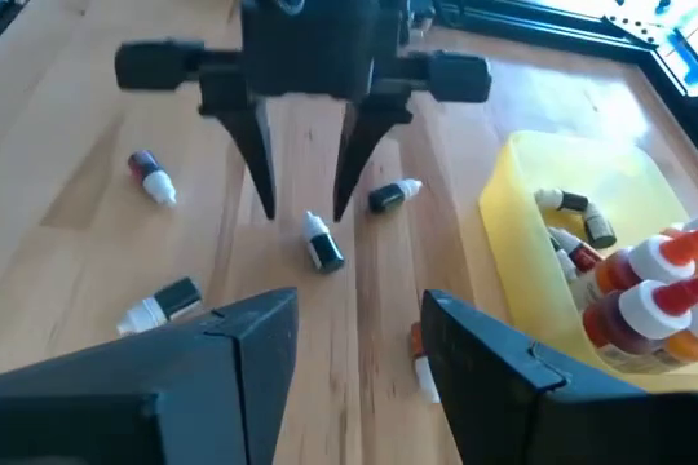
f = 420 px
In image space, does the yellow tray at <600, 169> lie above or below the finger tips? above
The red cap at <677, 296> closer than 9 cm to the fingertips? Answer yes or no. no
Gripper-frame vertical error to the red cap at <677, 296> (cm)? down 4.4
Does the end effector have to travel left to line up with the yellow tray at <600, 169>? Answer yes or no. no
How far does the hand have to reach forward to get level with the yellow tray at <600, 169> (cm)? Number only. 25.0
